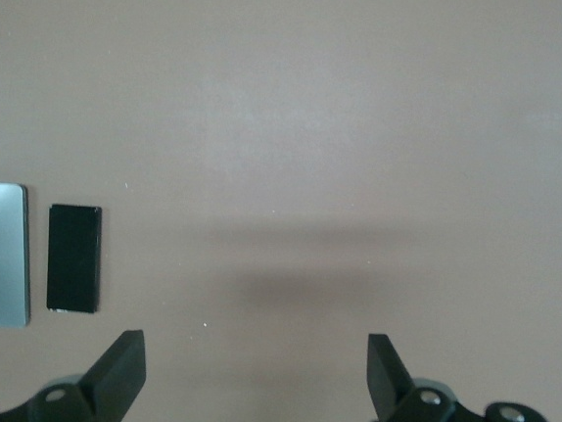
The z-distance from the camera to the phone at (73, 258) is 54.8 centimeters.
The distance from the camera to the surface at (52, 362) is 57.7 centimeters.
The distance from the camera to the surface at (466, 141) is 52.9 centimeters.
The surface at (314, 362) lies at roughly 57.0 centimeters from the camera.
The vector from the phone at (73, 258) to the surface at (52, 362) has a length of 17.0 centimeters.
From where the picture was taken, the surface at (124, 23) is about 51.8 centimeters away.
